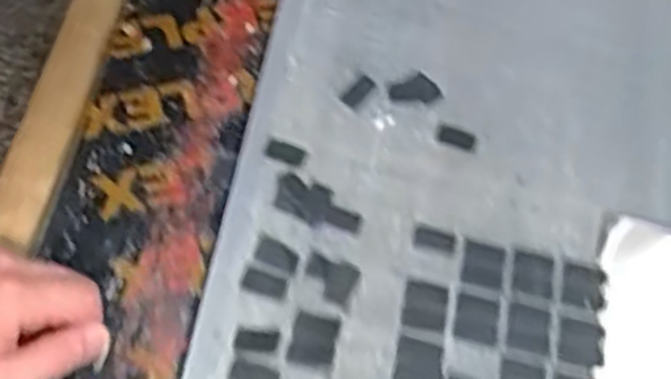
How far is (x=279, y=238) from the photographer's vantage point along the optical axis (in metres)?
0.59

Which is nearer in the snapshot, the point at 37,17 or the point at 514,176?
the point at 514,176

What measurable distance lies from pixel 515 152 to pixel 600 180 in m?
0.06

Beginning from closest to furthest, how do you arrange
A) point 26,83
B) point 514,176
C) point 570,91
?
point 514,176 → point 570,91 → point 26,83

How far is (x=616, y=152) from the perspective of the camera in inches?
26.42

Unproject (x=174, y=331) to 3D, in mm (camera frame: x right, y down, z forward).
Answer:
(-102, 90, 577)

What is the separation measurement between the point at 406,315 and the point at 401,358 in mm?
28

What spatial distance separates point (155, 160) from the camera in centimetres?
62.8

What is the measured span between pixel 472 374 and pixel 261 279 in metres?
0.14

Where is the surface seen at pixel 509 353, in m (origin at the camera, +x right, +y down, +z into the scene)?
(0.108, 0.102, 0.581)

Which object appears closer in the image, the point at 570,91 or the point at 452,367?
the point at 452,367

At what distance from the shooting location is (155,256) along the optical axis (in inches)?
23.44

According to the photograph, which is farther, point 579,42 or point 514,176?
point 579,42

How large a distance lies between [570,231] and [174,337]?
276 millimetres

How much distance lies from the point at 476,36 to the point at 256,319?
0.29 metres

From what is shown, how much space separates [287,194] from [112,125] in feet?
0.45

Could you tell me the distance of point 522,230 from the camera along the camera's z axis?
627 mm

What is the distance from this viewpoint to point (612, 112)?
0.71 m

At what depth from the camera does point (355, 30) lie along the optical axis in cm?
67.8

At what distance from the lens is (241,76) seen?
2.198 ft

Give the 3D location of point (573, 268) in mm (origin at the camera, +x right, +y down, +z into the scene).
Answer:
(158, 52, 620)

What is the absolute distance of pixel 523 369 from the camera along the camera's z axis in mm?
578

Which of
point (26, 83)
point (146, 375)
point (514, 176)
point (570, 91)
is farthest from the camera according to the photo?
point (26, 83)
